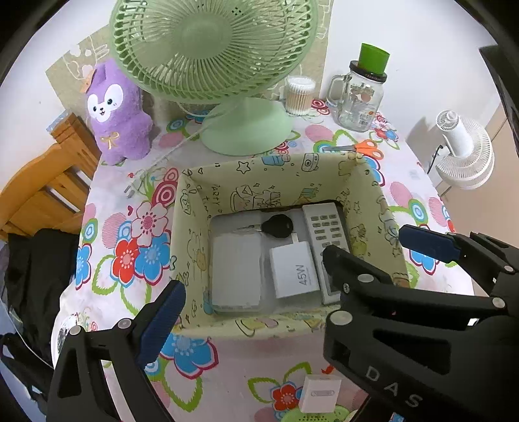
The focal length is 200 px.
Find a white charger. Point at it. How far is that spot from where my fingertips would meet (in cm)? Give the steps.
Where the fingertips would meet: pixel (261, 278), depth ≈ 13.1 cm
White charger: pixel (294, 276), depth ≈ 19.9 cm
Ahead = object depth − fingertip depth = 19.9 − 13.1 = 6.8 cm
Right of the fingertips ≈ 3.4 cm
Down from the fingertips ≈ 1.6 cm
Total distance = √(ahead² + right² + down²) = √(6.8² + 3.4² + 1.6²) = 7.8 cm
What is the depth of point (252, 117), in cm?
32.3
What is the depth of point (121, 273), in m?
0.234
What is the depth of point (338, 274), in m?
0.087
